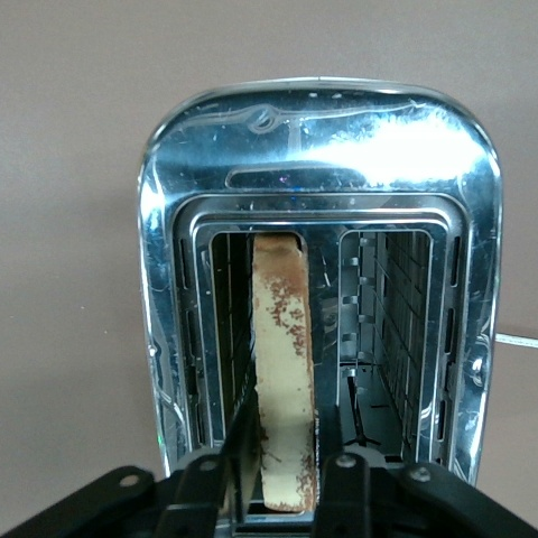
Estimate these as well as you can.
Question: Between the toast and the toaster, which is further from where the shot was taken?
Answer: the toaster

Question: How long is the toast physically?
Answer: roughly 10.3 centimetres

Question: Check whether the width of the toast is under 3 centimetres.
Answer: yes

